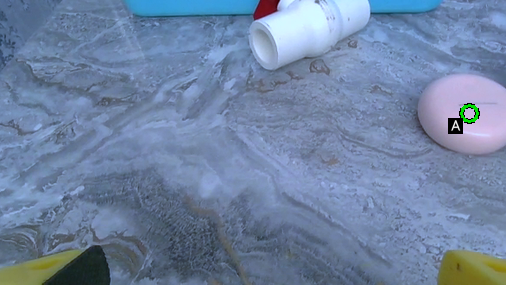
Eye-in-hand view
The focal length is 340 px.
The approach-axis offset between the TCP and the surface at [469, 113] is 93 mm.
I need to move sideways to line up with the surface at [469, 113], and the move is 102 mm right.
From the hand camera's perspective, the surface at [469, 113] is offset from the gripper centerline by 11 mm up.
